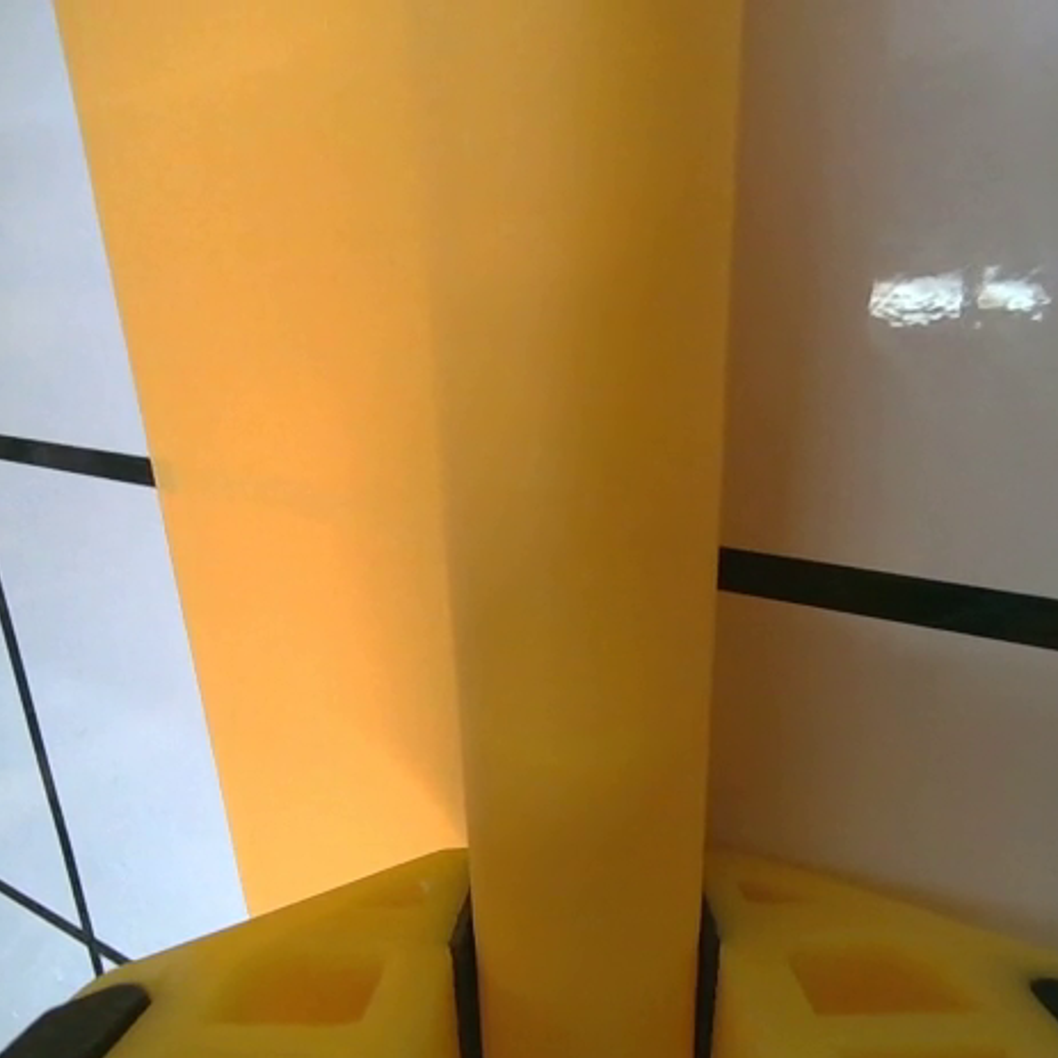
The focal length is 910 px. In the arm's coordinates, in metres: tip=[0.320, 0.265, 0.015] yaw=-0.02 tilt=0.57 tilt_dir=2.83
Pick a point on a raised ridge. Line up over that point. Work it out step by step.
Raised ridge: pixel (588, 917)
Spot straight below the gripper: (585, 891)
Offset right in the picture ≈ 0.011 m
Offset up in the picture ≈ 0.013 m (measured parallel to the ground, though from here the point appears below the landing spot)
Picture right, in the arm's axes = (cos(yaw), sin(yaw)) = (cos(-0.02), sin(-0.02)) = (1.000, -0.020)
Picture up, in the arm's axes = (-sin(yaw), cos(yaw)) = (0.020, 1.000)
Move = offset right × picture right + offset up × picture up = 0.011 × (1.000, -0.020) + 0.013 × (0.020, 1.000) = (0.011, 0.013) m
New position = tip + move = (0.320, 0.265) + (0.011, 0.013) = (0.331, 0.278) m
Length of the move = √(0.011² + 0.013²) = 0.017 m
Lined up before moving (within 0.02 m)? 0.017 < 0.02, so yes
